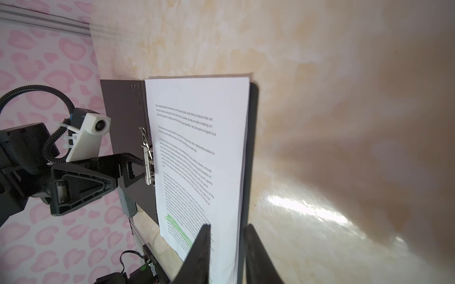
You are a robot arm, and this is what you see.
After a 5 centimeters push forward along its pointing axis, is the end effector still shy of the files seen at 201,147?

Yep

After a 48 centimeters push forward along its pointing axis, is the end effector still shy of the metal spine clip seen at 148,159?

Nope

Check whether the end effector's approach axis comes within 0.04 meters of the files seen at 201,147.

Yep

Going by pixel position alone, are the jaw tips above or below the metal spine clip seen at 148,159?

Below

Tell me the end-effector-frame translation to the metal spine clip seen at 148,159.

Left: 14.8 centimeters / down: 8.0 centimeters / forward: 20.1 centimeters

